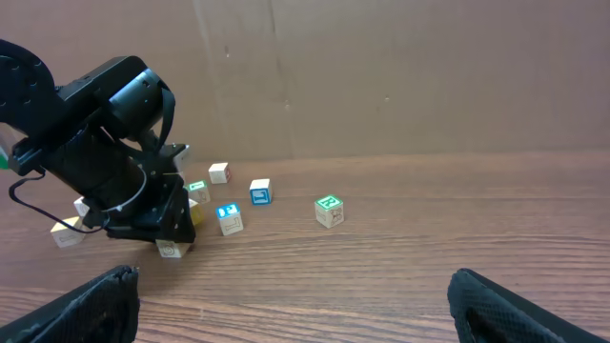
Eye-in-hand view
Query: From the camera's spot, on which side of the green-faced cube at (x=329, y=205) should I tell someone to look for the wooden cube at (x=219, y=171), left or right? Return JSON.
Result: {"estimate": "left"}
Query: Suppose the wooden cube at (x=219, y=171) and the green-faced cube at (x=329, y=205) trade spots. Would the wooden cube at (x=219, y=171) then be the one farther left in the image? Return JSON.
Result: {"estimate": "no"}
